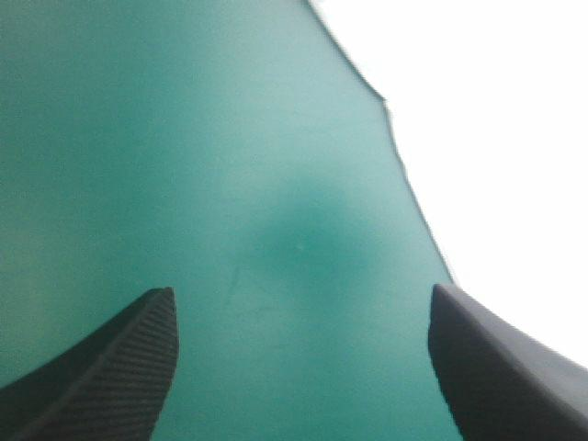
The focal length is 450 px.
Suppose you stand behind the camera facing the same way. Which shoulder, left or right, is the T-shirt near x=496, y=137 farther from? Left.
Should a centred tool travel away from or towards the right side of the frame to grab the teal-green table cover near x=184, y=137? Away from.
